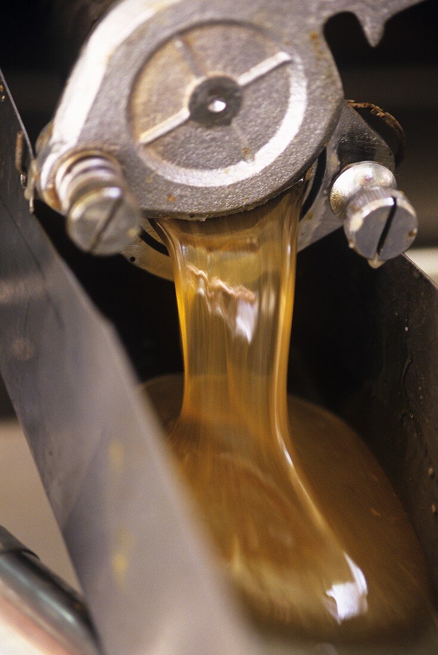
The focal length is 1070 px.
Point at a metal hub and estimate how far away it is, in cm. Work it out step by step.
Pixel: (217, 107)
Edges: (142, 156), (293, 58)
Size in pixels = √((293 − 142)² + (156 − 58)²) = 180 px
Real size ≈ 4.7 cm
Distance from the camera = focal length × real size ÷ size in pixels = 1070 × 4.7 ÷ 180 = 27.9 cm
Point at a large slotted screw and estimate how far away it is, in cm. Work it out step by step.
Pixel: (373, 211)
Edges: (351, 164), (395, 256)
Size in pixels = √((395 − 351)² + (256 − 164)²) = 102 px
Real size ≈ 2.8 cm
Distance from the camera = focal length × real size ÷ size in pixels = 1070 × 2.8 ÷ 102 = 29.4 cm
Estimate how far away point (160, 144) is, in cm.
28.2
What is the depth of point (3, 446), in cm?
41.9
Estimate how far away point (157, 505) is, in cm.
22.6
